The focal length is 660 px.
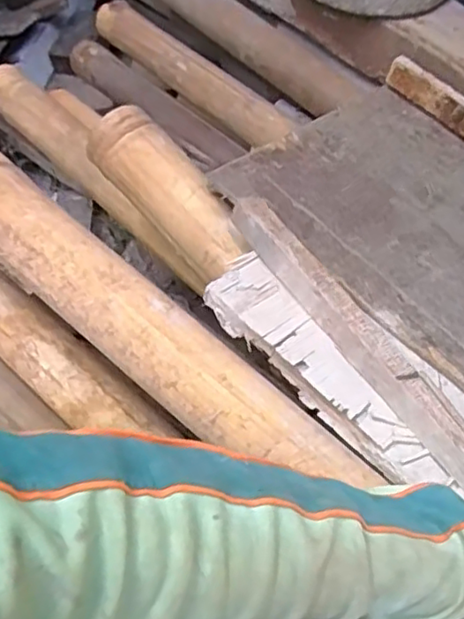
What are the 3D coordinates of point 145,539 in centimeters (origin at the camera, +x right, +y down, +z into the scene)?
(-3.4, 9.0, 25.3)

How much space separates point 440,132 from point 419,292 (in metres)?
0.244

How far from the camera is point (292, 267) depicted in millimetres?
481

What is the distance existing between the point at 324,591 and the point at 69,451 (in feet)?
0.444

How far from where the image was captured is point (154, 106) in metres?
0.923

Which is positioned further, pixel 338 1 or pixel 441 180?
pixel 338 1

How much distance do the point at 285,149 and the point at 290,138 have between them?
0.016m

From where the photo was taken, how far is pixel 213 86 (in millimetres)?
863

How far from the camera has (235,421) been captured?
428mm

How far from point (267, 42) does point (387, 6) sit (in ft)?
0.485

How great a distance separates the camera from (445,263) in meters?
0.549

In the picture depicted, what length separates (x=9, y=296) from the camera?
58.5cm

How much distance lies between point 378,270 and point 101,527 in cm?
34.7

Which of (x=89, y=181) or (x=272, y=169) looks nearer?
(x=272, y=169)

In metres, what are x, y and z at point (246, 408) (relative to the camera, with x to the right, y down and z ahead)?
(0.010, 0.066, 0.428)

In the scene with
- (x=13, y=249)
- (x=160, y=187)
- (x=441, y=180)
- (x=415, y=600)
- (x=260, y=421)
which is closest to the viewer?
(x=415, y=600)

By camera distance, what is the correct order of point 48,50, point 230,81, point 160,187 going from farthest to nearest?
point 48,50
point 230,81
point 160,187

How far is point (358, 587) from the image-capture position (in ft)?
0.989

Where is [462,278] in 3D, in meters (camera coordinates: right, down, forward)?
(0.193, -0.026, 0.539)

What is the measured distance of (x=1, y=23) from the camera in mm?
1075

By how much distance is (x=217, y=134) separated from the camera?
0.870m

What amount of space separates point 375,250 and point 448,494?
0.785ft

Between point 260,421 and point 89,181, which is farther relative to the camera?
point 89,181
